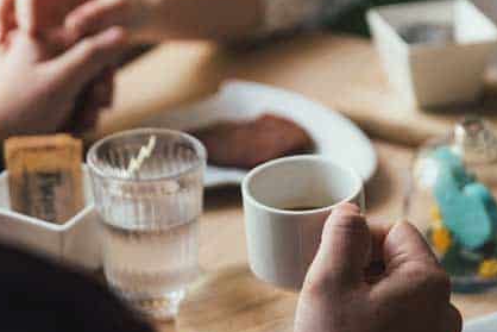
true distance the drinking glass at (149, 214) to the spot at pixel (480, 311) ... 0.21 m
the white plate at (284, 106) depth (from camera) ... 1.38 m
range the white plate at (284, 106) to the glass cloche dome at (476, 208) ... 0.22 m
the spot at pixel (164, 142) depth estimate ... 1.23 m
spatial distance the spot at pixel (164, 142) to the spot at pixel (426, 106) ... 0.25 m
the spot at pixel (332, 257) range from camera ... 1.04 m
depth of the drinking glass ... 1.17 m
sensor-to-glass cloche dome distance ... 1.22 m
